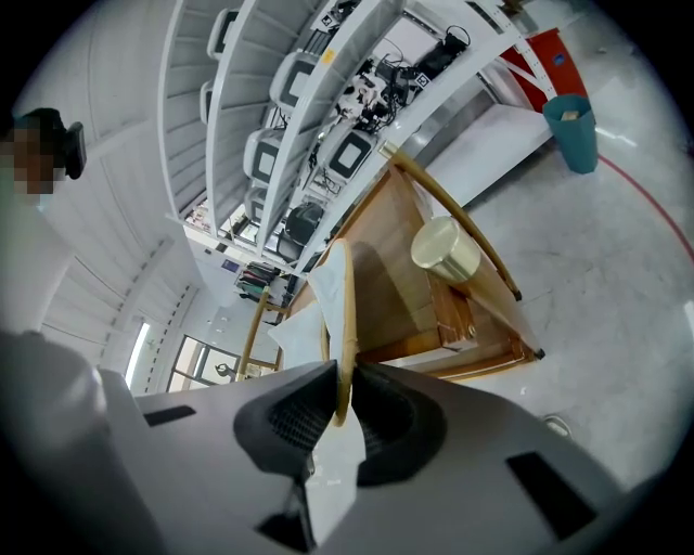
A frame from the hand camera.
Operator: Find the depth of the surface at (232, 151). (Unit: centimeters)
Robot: The range from the camera to the surface at (232, 151) is 79 cm.
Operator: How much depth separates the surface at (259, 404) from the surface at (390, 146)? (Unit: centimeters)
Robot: How much farther the surface at (390, 146) is than the surface at (259, 404) from the camera: 13 cm.
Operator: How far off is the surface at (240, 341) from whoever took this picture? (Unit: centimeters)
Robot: From where the picture was taken, the surface at (240, 341) is about 318 cm away.
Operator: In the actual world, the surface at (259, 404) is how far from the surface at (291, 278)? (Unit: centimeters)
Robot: The distance from the surface at (259, 404) to the surface at (291, 278) is 463 cm.
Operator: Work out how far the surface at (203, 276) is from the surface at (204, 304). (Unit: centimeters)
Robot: The distance from the surface at (203, 276) to the surface at (204, 304) is 73 cm.
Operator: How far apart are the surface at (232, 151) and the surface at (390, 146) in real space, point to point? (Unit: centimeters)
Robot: The vector from the surface at (232, 151) to the surface at (390, 146) has a length of 121 cm.
